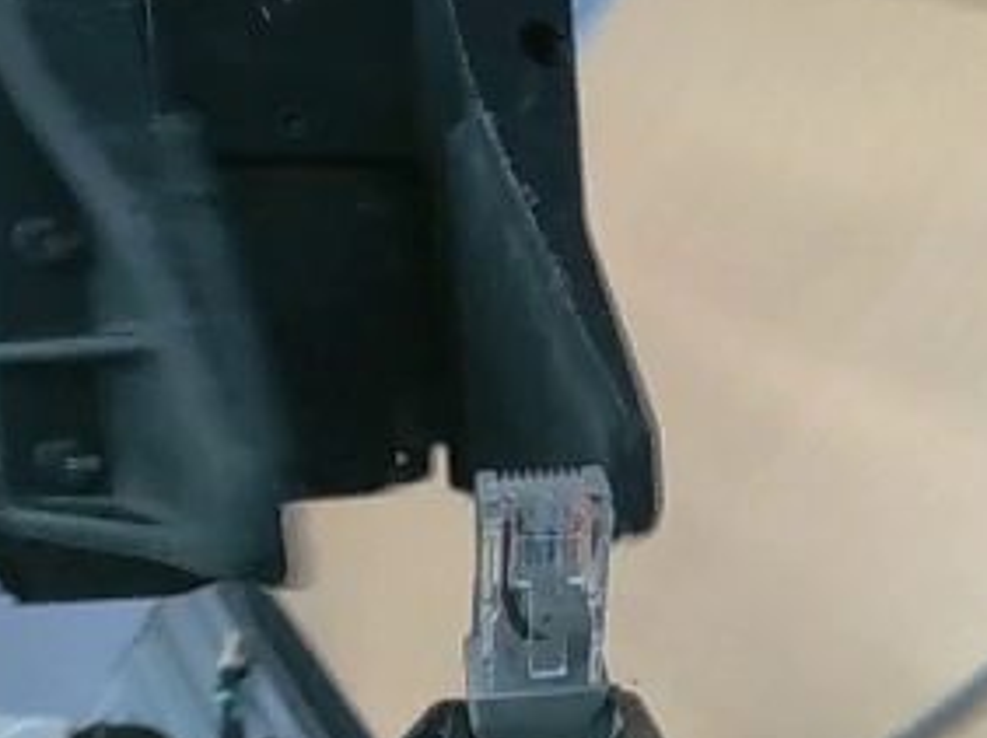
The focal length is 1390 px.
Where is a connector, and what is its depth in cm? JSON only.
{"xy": [537, 680], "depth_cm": 13.4}
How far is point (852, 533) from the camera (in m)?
0.498
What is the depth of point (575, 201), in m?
0.169
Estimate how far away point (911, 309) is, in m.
0.519
